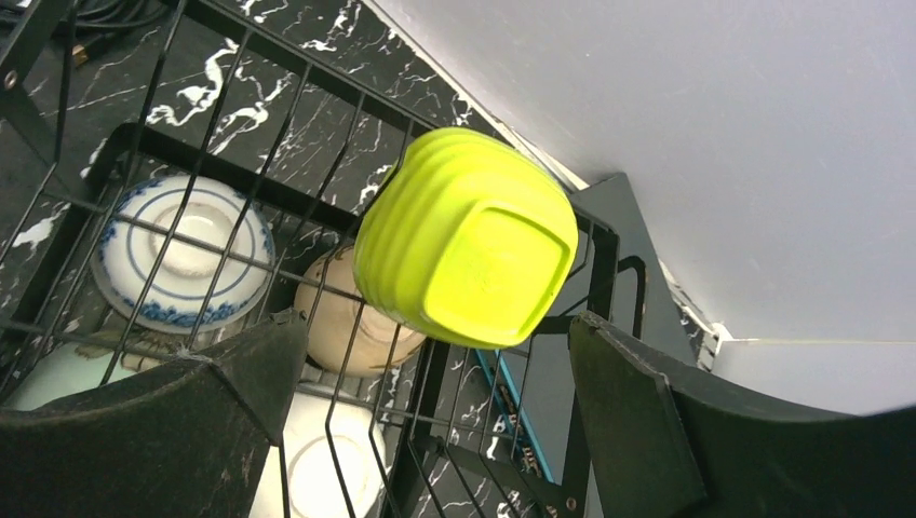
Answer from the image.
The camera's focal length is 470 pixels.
how far ahead of the gripper tips is the lime green bowl seen at [469, 234] along its axis
In m, please. Answer: The forward offset of the lime green bowl seen at [469, 234] from the gripper's fingertips along the approach axis is 0.045 m.
What's the horizontal offset of the blue-and-white bowl seen at [125, 254] from the tool tip in this view (m)? Answer: Lining my fingers up with the blue-and-white bowl seen at [125, 254] takes a sideways move of 0.200 m to the left.
What distance along the pointing axis separates the jaws from the blue-and-white bowl seen at [125, 254] (m)? Answer: Projected onto the approach axis, the distance from the fingertips to the blue-and-white bowl seen at [125, 254] comes to 0.112 m.
does the gripper need to shift right to line up with the lime green bowl seen at [469, 234] Answer: yes
